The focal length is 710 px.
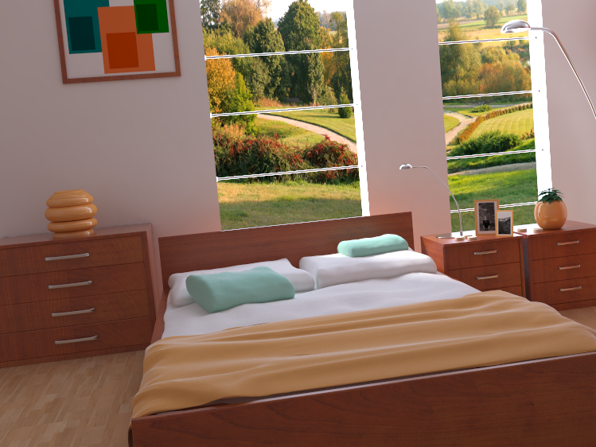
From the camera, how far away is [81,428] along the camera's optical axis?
2718mm

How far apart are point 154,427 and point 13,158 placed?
249 cm

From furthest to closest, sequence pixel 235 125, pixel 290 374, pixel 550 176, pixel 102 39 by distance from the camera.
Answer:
1. pixel 235 125
2. pixel 550 176
3. pixel 102 39
4. pixel 290 374

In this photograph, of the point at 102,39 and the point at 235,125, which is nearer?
the point at 102,39

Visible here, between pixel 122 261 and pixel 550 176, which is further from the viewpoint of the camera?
pixel 550 176

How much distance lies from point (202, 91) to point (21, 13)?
105cm

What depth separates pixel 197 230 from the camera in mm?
4115

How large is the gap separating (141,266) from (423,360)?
196cm

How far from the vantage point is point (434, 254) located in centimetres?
374

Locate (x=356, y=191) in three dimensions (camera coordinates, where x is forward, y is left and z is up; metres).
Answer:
(6.33, -0.52, 0.29)

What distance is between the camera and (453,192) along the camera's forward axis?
6310 mm

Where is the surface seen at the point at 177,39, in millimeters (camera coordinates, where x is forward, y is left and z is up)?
(3993, 681, 1046)

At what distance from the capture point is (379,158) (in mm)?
4227

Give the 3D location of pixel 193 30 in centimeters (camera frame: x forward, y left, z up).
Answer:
(400, 59, 110)

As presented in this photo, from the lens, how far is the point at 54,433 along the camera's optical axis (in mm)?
2688

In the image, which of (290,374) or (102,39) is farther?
(102,39)

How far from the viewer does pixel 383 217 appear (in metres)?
4.01

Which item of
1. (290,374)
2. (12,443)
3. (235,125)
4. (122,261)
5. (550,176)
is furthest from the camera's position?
(235,125)

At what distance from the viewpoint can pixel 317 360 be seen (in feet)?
7.13

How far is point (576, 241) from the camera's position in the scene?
12.1 feet

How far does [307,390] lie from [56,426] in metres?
1.22

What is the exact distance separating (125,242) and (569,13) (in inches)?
119

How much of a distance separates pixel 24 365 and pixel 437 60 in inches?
113
